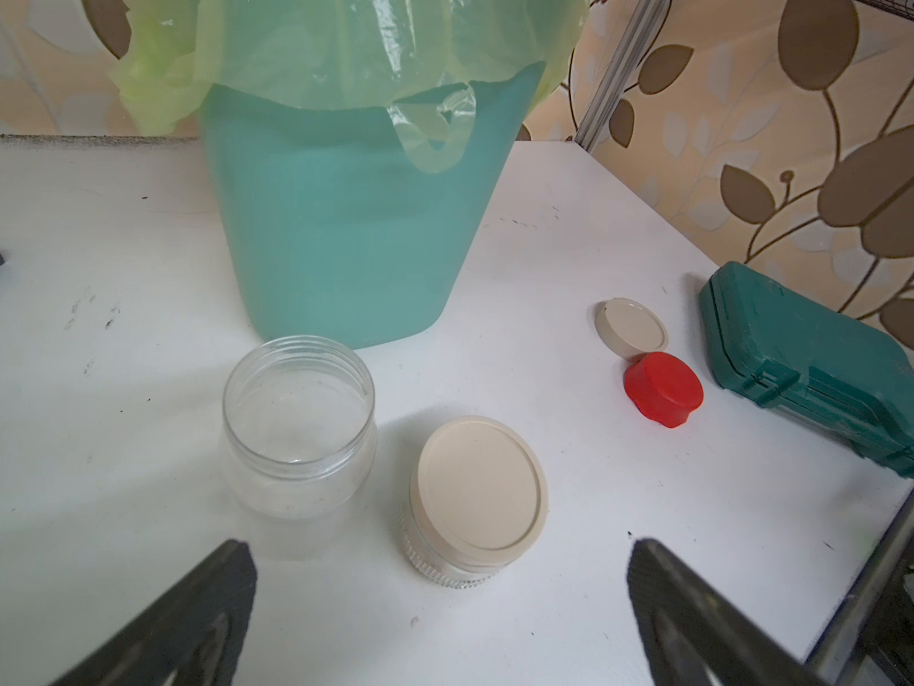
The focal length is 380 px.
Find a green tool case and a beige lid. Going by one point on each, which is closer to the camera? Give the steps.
Green tool case: at (792, 353), depth ≈ 41.2 cm
Beige lid: at (479, 482), depth ≈ 22.0 cm
Compare the depths: 22.0 < 41.2
Closer: beige lid
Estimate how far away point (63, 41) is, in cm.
38.4
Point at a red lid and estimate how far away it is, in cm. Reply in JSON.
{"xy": [662, 384], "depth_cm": 37.1}
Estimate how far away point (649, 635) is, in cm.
8.5
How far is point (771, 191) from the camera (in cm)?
60.4
